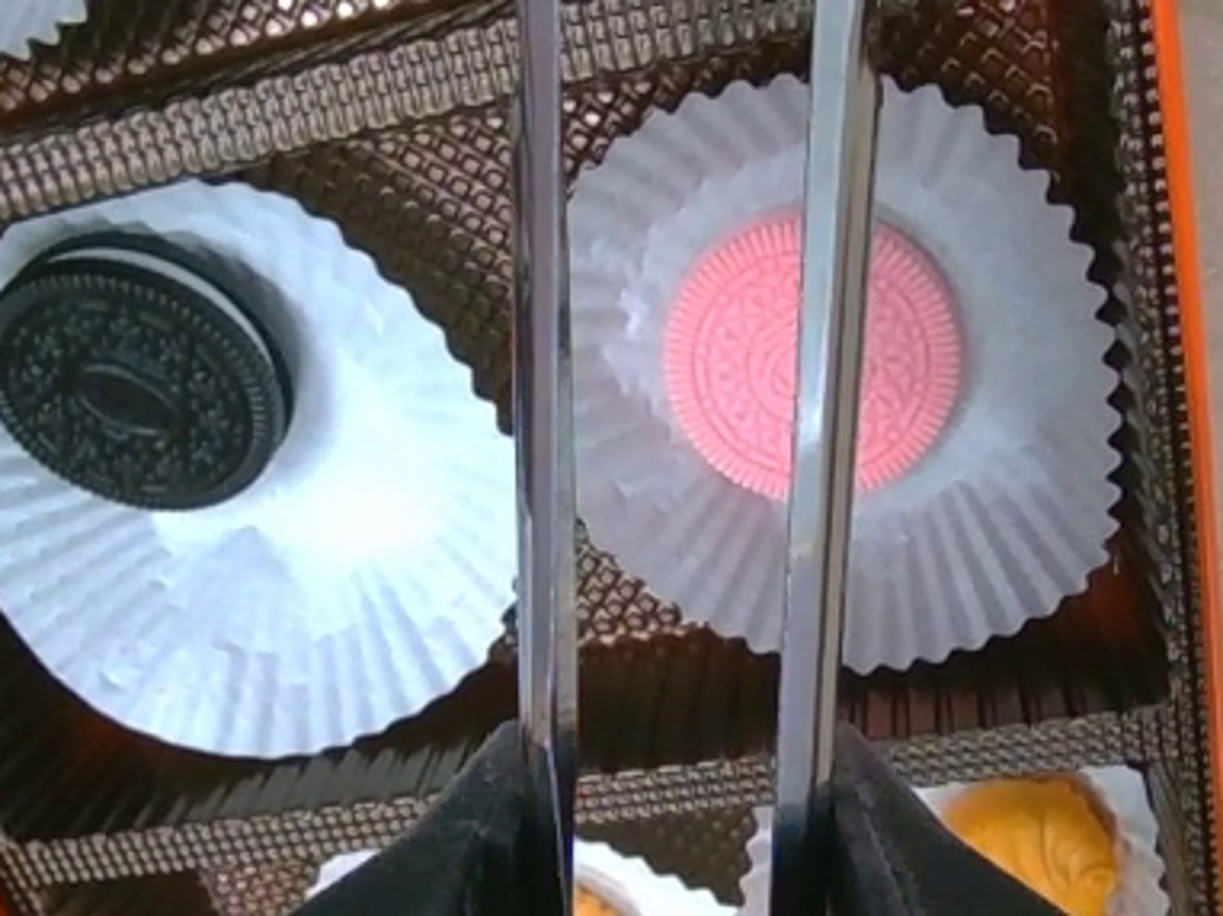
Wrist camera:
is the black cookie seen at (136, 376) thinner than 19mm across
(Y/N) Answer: N
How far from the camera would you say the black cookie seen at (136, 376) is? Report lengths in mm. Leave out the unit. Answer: 208
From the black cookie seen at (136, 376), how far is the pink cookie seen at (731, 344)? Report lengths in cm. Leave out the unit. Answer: 8.9
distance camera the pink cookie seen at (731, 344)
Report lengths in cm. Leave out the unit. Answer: 20.6
